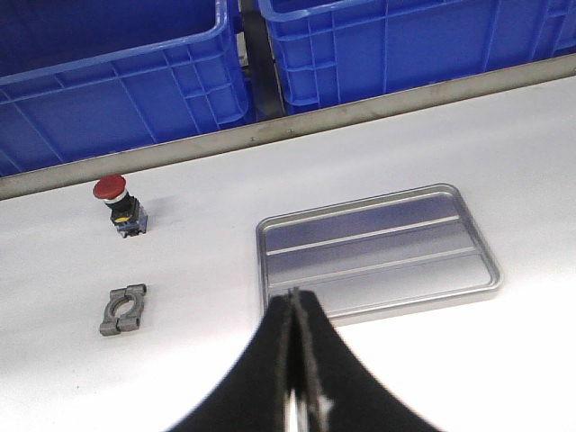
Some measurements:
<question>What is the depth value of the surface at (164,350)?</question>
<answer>0.44 m.</answer>
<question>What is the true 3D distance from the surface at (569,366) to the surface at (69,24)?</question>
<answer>0.86 m.</answer>
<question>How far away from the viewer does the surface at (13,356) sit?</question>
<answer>0.47 m.</answer>
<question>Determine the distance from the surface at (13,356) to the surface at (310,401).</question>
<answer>0.50 m.</answer>
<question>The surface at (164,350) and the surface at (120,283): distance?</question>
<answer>0.11 m.</answer>
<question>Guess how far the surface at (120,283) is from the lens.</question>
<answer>0.51 m.</answer>
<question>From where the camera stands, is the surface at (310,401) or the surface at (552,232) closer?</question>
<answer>The surface at (310,401).</answer>
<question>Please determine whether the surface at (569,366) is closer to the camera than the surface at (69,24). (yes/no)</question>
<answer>Yes.</answer>
